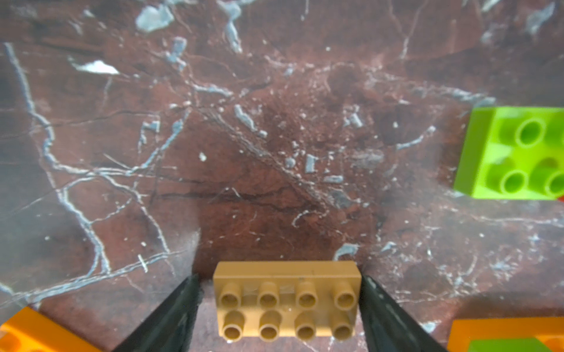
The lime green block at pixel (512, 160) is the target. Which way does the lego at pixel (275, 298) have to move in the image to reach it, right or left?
Right.
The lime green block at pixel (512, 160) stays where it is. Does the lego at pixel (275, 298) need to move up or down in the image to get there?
Up.
